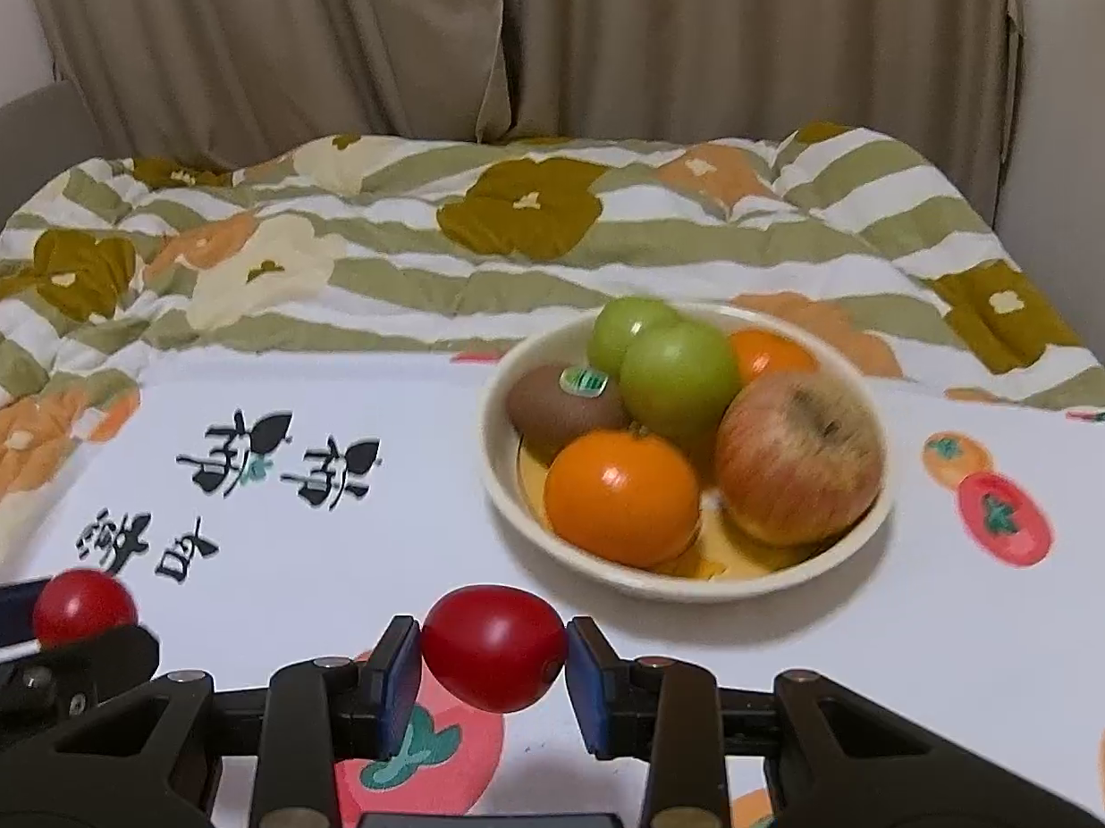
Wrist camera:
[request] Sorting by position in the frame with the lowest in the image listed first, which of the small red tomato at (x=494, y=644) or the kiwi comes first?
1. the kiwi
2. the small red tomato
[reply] 2
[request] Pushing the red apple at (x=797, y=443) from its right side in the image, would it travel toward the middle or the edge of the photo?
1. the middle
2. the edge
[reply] 1
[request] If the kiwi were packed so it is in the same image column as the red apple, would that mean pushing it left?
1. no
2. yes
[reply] 1
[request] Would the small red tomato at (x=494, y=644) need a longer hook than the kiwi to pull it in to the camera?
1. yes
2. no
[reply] 2
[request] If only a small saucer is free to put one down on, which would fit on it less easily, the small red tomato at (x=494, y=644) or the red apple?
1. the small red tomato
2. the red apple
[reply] 2
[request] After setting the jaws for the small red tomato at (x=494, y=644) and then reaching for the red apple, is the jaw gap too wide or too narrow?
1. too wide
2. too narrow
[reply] 2
